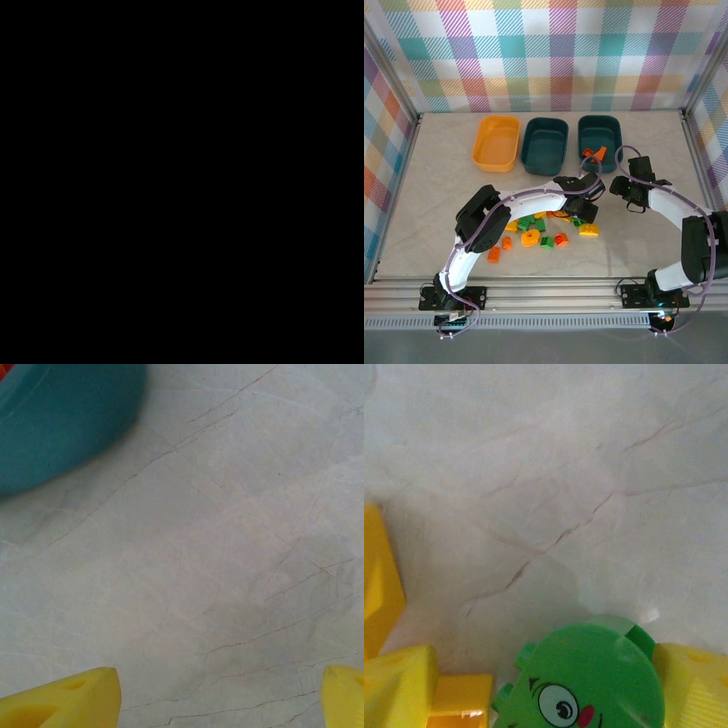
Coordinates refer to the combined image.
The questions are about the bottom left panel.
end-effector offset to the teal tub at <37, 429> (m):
0.06 left, then 0.06 up, then 0.05 forward
